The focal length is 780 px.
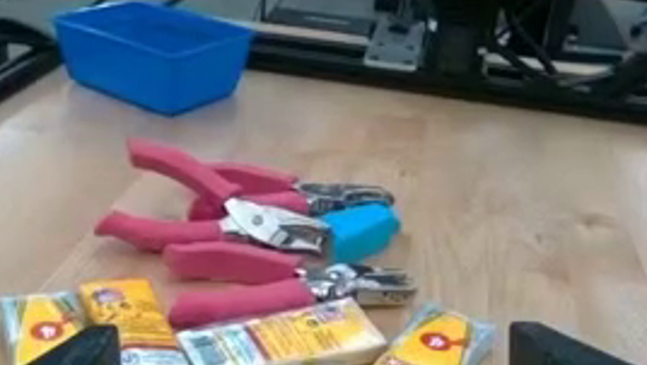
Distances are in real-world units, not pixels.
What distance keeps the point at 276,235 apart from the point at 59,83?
328mm

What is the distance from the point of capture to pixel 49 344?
0.32 metres

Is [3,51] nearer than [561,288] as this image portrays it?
No

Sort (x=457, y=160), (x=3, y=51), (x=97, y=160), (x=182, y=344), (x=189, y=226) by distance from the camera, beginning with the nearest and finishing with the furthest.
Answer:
(x=182, y=344)
(x=189, y=226)
(x=97, y=160)
(x=457, y=160)
(x=3, y=51)

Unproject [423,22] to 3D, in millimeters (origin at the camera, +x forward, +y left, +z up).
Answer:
(808, -97, 159)

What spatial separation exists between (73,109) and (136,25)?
0.14m

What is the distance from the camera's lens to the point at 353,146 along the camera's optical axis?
608mm

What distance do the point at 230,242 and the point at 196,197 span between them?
5.8cm

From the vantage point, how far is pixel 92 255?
42.7 cm

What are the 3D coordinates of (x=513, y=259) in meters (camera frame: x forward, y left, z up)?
(0.478, -0.111, -0.046)

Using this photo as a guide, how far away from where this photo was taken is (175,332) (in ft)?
1.20

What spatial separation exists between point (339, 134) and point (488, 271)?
208 mm

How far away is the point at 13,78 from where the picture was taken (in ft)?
2.10

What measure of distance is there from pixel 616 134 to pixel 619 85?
5.3cm

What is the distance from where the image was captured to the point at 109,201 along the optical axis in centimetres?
48.6

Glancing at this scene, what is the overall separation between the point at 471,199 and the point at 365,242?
0.392ft

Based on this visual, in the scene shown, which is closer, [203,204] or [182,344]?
[182,344]

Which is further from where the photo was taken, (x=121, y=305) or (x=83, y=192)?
(x=83, y=192)

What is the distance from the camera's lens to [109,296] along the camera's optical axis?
14.08 inches

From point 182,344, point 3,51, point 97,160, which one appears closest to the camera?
point 182,344

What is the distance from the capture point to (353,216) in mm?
462

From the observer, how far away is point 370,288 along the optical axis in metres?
0.41

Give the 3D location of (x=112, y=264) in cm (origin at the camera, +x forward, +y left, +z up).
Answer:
(41.9, 11.7, -4.5)
